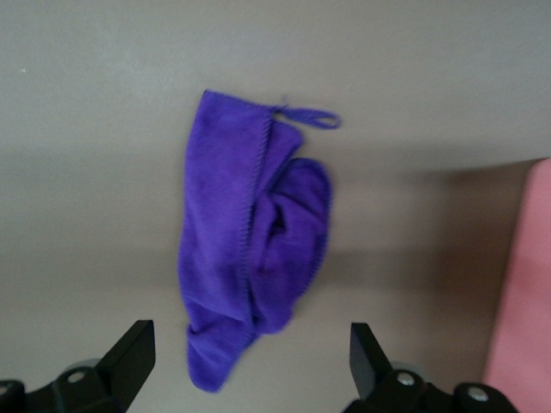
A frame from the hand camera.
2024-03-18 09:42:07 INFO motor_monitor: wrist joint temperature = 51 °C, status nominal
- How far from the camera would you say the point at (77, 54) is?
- roughly 0.237 m
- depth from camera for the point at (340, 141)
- roughly 0.243 m
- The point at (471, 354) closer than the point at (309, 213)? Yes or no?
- no
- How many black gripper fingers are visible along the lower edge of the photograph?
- Two gripper fingers
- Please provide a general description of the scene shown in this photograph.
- A crumpled purple cloth with a hanging loop lies on a plain, pale grey surface. Part of a smooth pink object is visible at the right edge, with a shadow beside it. Black gripper fingers extend into view from the bottom corners.
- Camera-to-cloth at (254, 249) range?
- roughly 0.235 m
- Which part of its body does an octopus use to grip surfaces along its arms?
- Its suckers
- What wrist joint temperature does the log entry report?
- The log entry reports a wrist joint temperature of 51 °C.
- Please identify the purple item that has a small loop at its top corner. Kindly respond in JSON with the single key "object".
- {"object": "cloth"}
